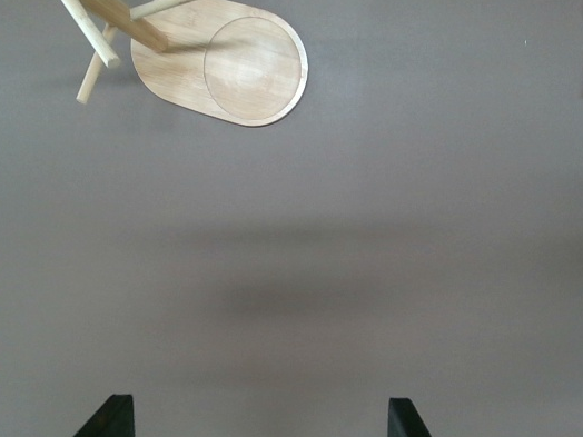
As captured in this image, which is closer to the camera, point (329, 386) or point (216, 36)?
point (216, 36)

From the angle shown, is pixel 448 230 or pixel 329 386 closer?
pixel 448 230

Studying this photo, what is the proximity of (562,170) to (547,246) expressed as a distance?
100 millimetres

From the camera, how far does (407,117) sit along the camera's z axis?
1.786ft

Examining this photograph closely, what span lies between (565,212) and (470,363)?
242mm

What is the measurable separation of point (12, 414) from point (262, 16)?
0.678 m

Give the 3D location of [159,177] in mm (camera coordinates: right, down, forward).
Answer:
(-172, -53, 566)

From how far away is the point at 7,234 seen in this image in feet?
1.918

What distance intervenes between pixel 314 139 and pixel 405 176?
0.415ft

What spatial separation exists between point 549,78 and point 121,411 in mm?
590

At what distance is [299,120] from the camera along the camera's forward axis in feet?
1.799

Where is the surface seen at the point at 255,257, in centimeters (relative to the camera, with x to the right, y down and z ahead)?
(-4.9, 5.3, 58.4)

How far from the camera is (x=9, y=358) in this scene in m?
0.621

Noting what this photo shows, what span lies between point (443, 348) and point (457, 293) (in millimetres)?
85

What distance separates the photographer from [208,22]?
0.527 metres

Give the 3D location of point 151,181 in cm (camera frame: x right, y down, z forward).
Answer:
(-18.3, -4.8, 56.7)

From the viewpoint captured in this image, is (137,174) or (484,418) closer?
(137,174)

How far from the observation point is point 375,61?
53.3 centimetres

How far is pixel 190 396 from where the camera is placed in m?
0.627

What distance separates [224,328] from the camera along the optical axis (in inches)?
23.81

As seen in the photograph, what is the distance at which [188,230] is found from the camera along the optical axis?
578 millimetres
